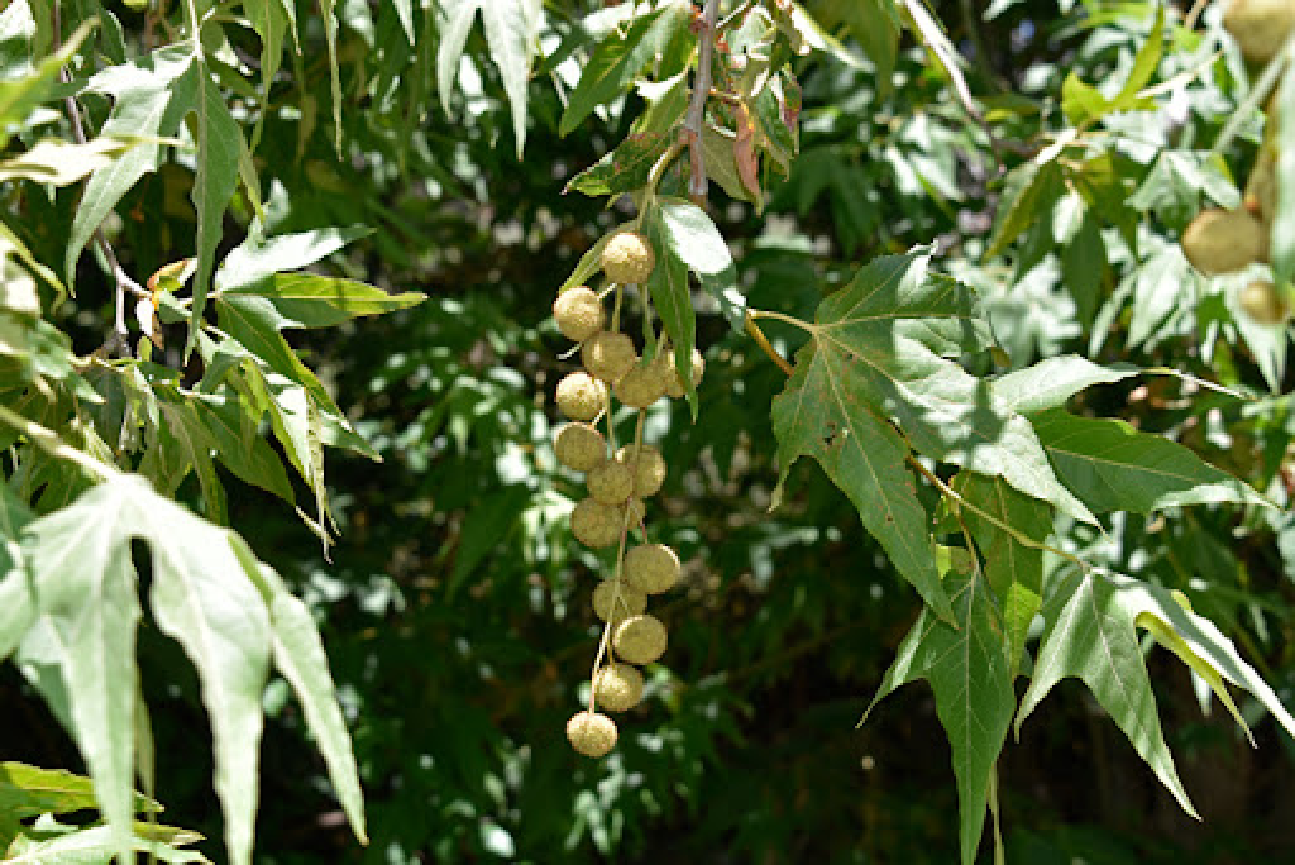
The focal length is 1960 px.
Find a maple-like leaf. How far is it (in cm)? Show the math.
Pixel: (911, 395)
Opposite edges: (856, 276), (947, 613)
Apparent span = √((947 - 856)² + (613 - 276)²) = 349 px
Actual span ≈ 15.2 cm
Distance from the camera = focal length · actual span / apparent span = 1960 · 15.2 / 349 = 85.4 cm
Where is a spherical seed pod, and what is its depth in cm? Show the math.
Pixel: (1222, 241)
Opposite edges: (1182, 246), (1263, 236)
Apparent span = √((1263 - 1182)² + (246 - 236)²) = 82 px
Actual span ≈ 2.4 cm
Distance from the camera = focal length · actual span / apparent span = 1960 · 2.4 / 82 = 57.4 cm
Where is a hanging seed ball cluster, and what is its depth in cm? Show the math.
Pixel: (615, 481)
Opposite edges: (610, 749), (615, 239)
Apparent span = √((615 - 610)² + (749 - 239)²) = 510 px
Actual span ≈ 23.0 cm
Distance from the camera = focal length · actual span / apparent span = 1960 · 23.0 / 510 = 88.4 cm
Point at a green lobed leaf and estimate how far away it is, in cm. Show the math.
Pixel: (309, 684)
Opposite edges: (241, 539), (368, 840)
Apparent span = √((368 - 241)² + (840 - 539)²) = 327 px
Actual span ≈ 11.4 cm
Distance from the camera = focal length · actual span / apparent span = 1960 · 11.4 / 327 = 68.3 cm
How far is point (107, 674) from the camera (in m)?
0.632
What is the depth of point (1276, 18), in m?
0.584
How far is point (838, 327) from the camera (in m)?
0.878
